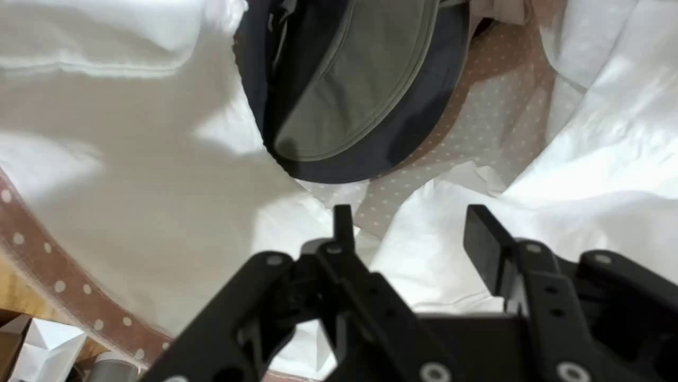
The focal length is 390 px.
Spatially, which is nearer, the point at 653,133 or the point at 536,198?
the point at 653,133

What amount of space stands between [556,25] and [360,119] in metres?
0.17

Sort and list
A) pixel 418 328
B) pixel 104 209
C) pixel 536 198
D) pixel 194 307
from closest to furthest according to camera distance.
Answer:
pixel 418 328, pixel 104 209, pixel 194 307, pixel 536 198

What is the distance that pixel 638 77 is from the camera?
0.23 metres

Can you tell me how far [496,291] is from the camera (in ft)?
0.45

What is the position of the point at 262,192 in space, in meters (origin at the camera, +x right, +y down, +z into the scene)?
(-0.059, 0.000, 0.291)

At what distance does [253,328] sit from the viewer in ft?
0.31

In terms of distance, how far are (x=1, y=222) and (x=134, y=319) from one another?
0.07 meters

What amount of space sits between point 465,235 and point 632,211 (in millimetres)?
130

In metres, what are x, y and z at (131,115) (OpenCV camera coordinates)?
(-0.105, -0.038, 0.194)

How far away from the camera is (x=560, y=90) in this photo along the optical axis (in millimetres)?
292

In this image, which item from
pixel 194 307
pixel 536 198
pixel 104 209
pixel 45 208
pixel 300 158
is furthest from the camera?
pixel 300 158

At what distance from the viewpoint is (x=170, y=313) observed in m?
0.20

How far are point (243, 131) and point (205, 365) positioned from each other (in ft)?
0.73

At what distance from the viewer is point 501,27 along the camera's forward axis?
439 millimetres

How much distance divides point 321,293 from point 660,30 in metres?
0.26

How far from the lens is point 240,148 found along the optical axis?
0.28m

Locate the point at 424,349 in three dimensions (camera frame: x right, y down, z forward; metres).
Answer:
(0.016, 0.030, 0.074)

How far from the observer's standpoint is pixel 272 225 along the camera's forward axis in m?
0.28

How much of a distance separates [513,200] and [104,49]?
0.24 metres

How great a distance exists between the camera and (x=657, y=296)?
101mm

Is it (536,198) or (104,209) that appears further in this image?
(536,198)

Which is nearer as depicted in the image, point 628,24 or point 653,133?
point 653,133
